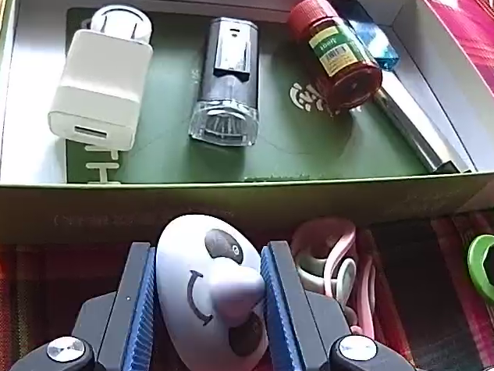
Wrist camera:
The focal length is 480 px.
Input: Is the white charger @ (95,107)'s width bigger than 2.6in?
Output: no
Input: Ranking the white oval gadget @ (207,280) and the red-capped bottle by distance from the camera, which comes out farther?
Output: red-capped bottle
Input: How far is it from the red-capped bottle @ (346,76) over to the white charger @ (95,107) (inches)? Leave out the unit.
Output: 4.6
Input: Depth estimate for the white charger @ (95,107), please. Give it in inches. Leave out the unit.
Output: 6.7
